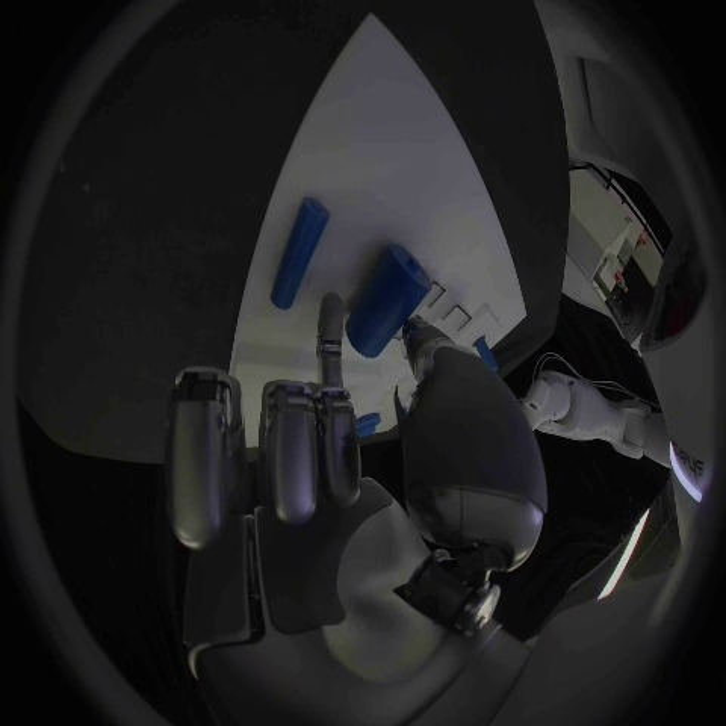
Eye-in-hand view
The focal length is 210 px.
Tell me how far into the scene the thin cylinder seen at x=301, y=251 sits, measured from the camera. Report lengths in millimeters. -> 91
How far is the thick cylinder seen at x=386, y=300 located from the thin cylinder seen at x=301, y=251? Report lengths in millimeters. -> 53
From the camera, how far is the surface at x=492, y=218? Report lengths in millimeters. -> 119
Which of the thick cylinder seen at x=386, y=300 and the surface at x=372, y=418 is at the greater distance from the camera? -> surface at x=372, y=418
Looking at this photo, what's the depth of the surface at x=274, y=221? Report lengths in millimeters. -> 89
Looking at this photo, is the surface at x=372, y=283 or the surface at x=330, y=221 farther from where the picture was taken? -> surface at x=372, y=283
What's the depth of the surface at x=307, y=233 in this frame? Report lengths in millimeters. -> 85
